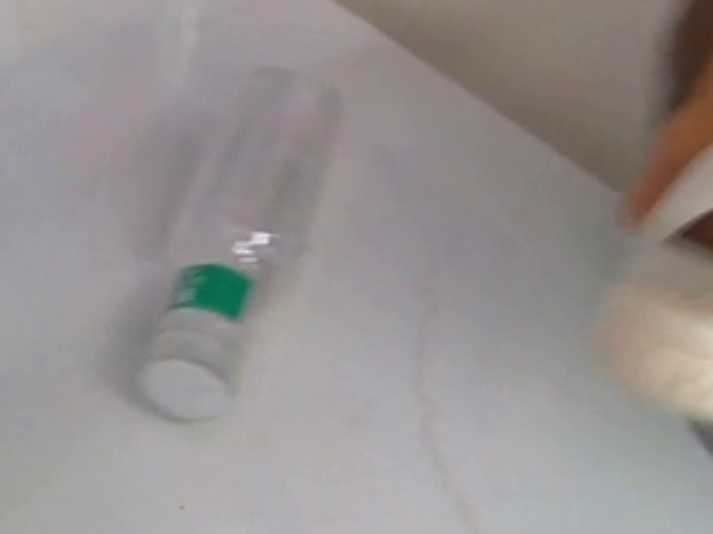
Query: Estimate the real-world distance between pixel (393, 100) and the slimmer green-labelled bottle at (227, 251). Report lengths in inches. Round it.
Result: 11
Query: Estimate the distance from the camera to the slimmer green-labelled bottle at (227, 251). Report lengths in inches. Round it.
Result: 16
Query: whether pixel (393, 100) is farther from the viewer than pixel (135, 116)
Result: Yes
